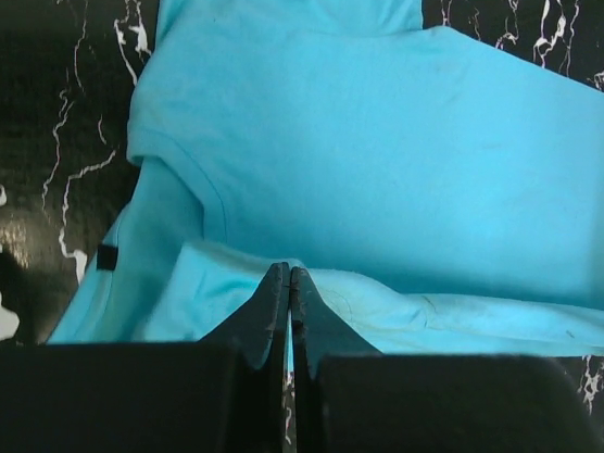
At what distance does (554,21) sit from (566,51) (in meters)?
0.035

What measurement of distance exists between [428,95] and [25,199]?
0.319 m

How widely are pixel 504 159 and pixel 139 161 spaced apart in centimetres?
34.2

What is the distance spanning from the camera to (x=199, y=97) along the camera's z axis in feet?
0.933

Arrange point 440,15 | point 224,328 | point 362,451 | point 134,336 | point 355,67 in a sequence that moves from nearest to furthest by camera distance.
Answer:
point 362,451
point 224,328
point 134,336
point 355,67
point 440,15

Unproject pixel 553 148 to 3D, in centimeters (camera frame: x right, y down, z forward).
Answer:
(26.8, -8.3, 45.0)

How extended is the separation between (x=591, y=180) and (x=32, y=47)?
0.550 m

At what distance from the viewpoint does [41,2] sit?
244 mm

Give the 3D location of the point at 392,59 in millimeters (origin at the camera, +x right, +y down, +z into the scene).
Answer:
(76, -140, 351)

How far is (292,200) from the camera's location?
329 millimetres

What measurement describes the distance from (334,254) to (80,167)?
197 millimetres

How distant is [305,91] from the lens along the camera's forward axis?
322mm

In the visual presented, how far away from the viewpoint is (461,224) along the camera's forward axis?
406mm

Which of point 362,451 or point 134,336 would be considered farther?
point 134,336

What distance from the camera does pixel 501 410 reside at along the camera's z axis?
3.0 cm

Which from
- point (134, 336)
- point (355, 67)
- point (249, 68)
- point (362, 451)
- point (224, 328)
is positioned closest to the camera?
point (362, 451)

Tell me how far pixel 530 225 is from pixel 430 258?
0.137 meters

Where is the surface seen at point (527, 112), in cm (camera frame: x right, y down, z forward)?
(22.8, -11.5, 42.6)

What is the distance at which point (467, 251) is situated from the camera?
414mm

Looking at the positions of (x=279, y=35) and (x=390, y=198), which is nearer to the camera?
(x=279, y=35)

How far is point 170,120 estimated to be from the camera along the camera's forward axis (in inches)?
10.69

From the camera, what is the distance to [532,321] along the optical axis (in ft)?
1.302

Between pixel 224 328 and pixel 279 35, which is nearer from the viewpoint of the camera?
pixel 224 328
